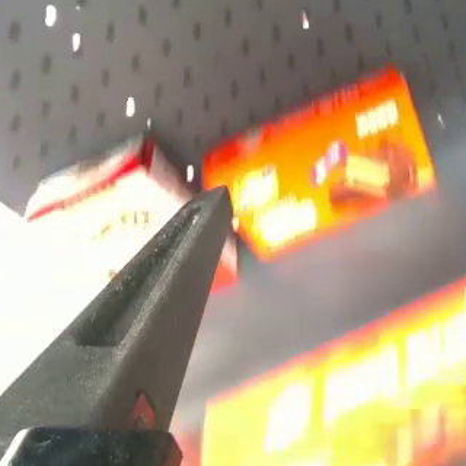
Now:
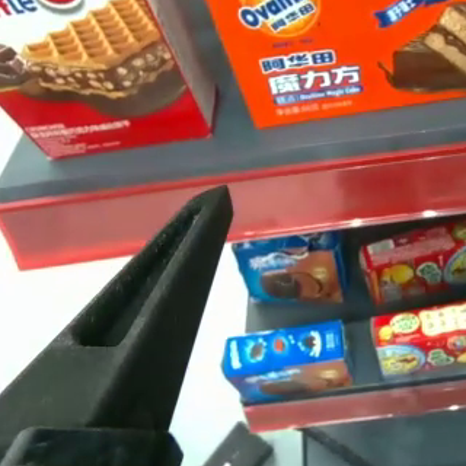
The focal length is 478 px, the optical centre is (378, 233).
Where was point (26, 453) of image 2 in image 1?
on the gripper
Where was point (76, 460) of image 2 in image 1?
on the gripper
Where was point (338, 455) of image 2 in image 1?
out of view
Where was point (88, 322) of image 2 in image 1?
on the gripper
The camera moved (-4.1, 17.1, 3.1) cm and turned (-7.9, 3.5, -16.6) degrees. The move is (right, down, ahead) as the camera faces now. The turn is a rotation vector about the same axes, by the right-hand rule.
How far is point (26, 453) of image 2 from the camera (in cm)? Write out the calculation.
Match in image 1: it moves with the camera, so can't triangulate
Estimated depth ≈ 6.2 cm
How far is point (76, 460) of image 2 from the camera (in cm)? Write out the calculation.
Match in image 1: it moves with the camera, so can't triangulate
Estimated depth ≈ 6.4 cm
